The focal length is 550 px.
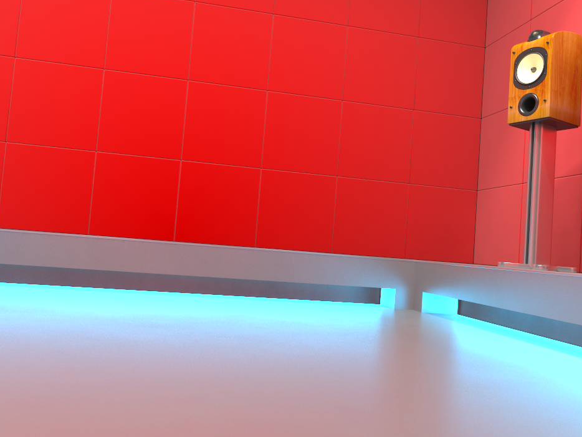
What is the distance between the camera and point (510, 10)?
3.58m

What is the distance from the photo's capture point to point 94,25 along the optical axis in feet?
10.8

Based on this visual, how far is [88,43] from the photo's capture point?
10.8 ft

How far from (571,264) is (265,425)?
2511 mm

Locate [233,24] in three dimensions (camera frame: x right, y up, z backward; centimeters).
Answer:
(-36, 122, -348)

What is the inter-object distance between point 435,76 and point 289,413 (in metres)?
3.29

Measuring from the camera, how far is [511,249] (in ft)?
11.0

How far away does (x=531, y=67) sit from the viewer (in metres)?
2.44

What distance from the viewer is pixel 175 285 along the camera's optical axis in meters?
2.76

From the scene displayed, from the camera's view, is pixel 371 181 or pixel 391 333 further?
pixel 371 181

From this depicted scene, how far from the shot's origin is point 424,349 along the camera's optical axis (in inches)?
63.7

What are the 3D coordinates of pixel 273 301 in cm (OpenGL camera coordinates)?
(-9, -40, -269)

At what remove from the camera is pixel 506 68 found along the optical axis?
3564mm

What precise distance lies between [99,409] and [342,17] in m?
3.29

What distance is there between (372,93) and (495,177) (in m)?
0.97

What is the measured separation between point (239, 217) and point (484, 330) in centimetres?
172

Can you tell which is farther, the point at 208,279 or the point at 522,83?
the point at 208,279

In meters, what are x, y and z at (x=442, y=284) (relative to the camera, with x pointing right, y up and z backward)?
(0.69, -0.30, -2.53)

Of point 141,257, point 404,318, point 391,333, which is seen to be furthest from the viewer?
point 141,257

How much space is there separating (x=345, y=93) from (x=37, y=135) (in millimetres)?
1917

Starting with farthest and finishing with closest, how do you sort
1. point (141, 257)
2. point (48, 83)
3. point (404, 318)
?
point (48, 83), point (141, 257), point (404, 318)

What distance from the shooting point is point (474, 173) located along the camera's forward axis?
12.4 ft

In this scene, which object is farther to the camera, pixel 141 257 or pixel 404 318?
pixel 141 257
